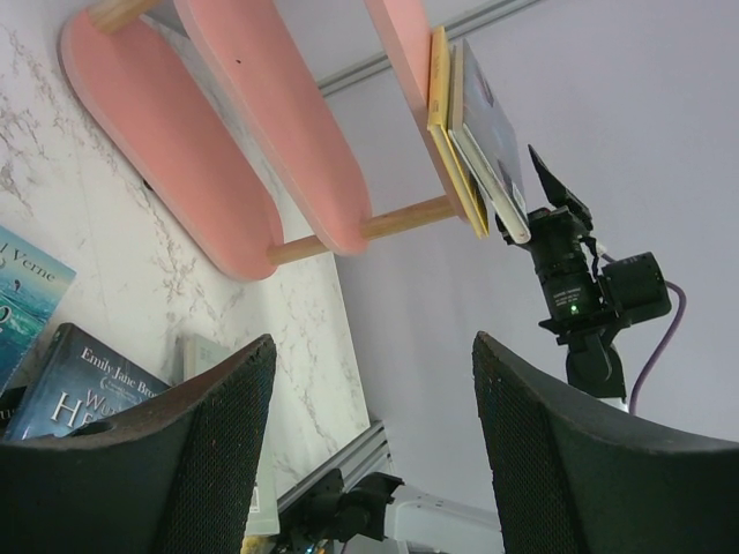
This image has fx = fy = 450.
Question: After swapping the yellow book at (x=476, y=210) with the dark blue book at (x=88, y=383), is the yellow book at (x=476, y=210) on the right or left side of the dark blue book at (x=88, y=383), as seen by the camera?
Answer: left

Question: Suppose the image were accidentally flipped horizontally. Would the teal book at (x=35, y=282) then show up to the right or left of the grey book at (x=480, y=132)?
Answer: right

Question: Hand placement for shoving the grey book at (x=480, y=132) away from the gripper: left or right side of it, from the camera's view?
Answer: left

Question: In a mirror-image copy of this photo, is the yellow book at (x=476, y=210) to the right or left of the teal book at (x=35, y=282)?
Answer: left

